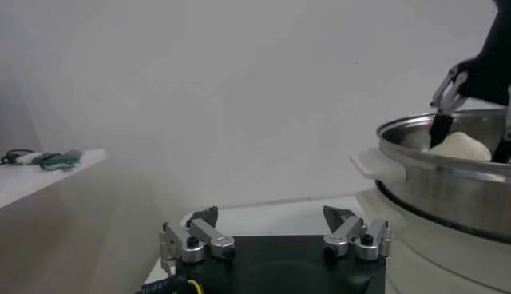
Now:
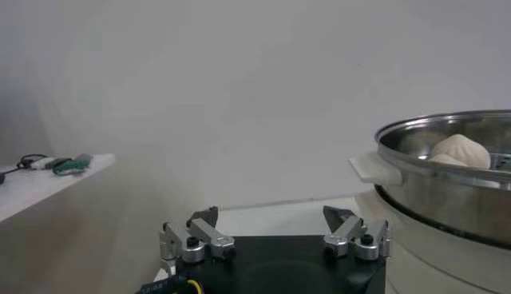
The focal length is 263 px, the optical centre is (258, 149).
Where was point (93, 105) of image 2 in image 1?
[84, 99]
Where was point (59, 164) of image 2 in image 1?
[47, 159]
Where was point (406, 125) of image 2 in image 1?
[408, 123]
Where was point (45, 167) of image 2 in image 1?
[32, 162]
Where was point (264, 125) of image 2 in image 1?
[261, 123]
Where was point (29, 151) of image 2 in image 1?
[15, 146]
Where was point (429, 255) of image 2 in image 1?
[432, 252]
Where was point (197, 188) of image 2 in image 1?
[191, 186]
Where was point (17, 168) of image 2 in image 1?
[2, 162]
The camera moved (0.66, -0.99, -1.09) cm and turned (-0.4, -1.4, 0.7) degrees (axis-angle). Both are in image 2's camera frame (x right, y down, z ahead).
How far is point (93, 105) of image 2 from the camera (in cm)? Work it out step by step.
Match in image 1: (84, 99)
Lens distortion: small
Without the rotation = (84, 99) rotated by (0.4, 1.4, -0.7) degrees = (92, 100)
Disparity in y = 100 - 105 = -5 px, too small to triangulate
Estimated depth ≈ 64.5 cm
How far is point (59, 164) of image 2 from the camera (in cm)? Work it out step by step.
Match in image 1: (47, 159)
Lens distortion: small
Without the rotation = (47, 159) rotated by (0.4, 1.4, -0.7) degrees = (58, 159)
Disparity in y = 159 - 164 = -5 px, too small to triangulate
Estimated depth ≈ 49.3 cm
